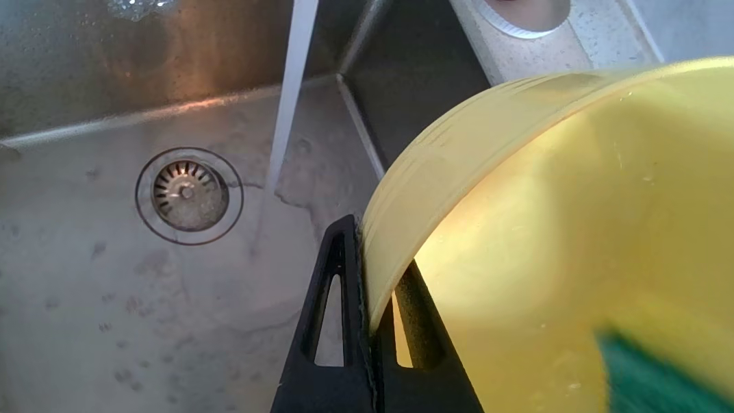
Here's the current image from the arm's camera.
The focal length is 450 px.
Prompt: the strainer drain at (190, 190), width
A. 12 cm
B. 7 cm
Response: A

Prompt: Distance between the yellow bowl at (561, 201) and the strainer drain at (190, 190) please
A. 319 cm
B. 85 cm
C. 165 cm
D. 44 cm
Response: D

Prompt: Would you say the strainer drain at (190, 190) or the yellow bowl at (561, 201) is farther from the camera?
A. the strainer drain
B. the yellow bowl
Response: A

